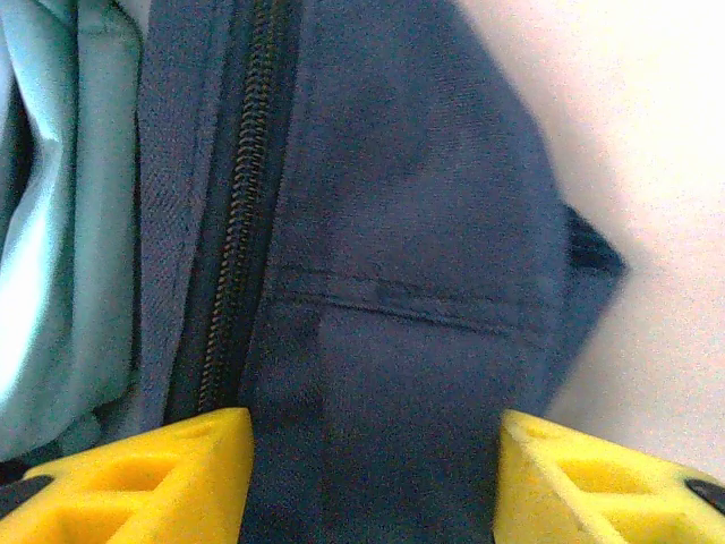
estimated depth of point 283,205 (cm) = 10.0
camera-nearest of point 610,210 and point 427,349 = point 427,349
point 471,312 z distance from camera (cm) = 9.2
